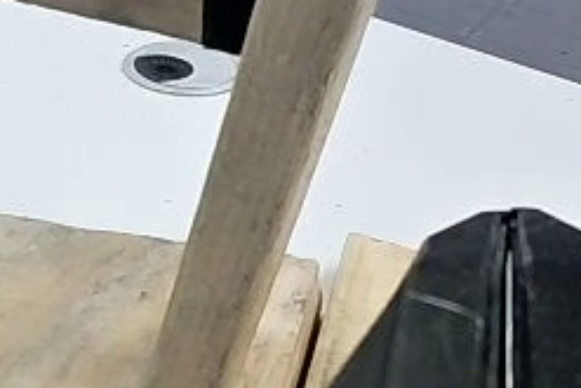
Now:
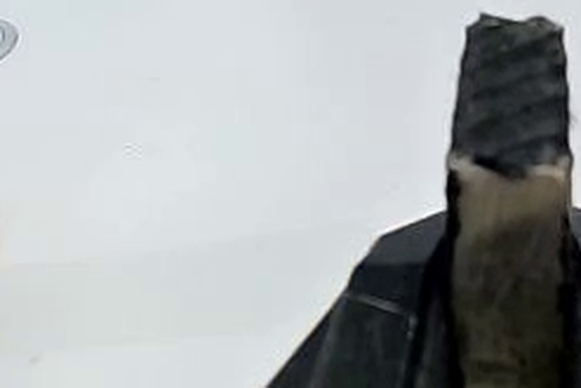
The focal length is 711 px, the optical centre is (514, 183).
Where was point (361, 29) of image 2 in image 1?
[542, 160]
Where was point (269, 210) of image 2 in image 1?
hidden
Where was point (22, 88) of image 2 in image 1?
hidden
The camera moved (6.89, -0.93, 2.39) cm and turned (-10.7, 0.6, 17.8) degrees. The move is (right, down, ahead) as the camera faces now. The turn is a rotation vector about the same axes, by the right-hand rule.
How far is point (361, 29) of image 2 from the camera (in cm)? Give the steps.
In image 1: (542, 160)
Lens distortion: small
With the camera's turn undone = (542, 160) rotated by (10.7, -0.6, -17.8) degrees = (506, 20)
Shift in x = 506 - 361 = 145 px
Pixels from centre = 506 - 514 = -8 px
Depth = (focal length · move right - pixels from centre · move ahead) / shift = (711 · 6.89 - (-8) · 2.39) / 145 = (4898.79 - (-19.12)) / 145 = 4917.91 / 145 = 33.9 cm
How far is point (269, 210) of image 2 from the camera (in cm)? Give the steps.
In image 1: hidden, so can't triangulate
Depth ≈ 24.9 cm
